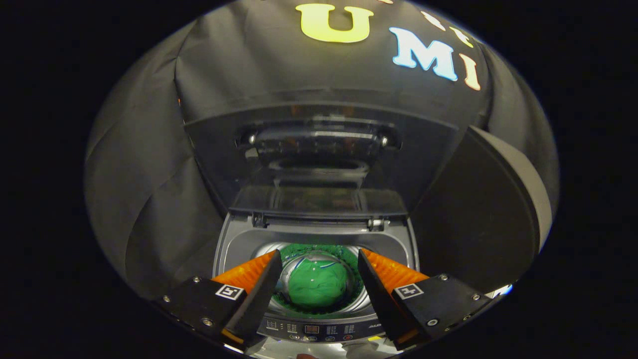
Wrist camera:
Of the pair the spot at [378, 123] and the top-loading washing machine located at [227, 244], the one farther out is the top-loading washing machine located at [227, 244].
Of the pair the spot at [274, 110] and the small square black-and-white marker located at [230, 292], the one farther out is the spot at [274, 110].
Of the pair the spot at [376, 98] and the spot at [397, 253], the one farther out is the spot at [376, 98].
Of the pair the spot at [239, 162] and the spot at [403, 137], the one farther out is the spot at [239, 162].
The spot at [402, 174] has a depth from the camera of 8.8 inches.
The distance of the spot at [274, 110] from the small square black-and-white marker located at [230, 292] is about 7.5 inches.
